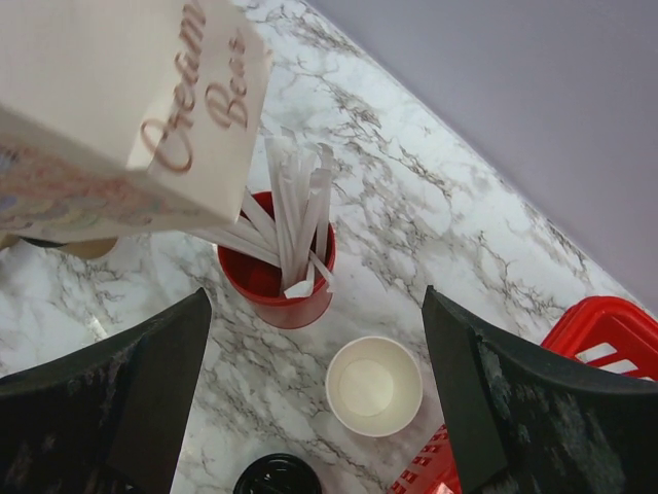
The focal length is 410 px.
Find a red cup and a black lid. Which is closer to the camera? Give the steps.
Red cup: at (252, 277), depth ≈ 45.5 cm
Black lid: at (280, 472), depth ≈ 40.4 cm
Compare the depths: 40.4 < 45.5
Closer: black lid
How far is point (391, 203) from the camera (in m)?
0.545
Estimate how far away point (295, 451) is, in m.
0.438
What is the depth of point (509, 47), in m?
0.440
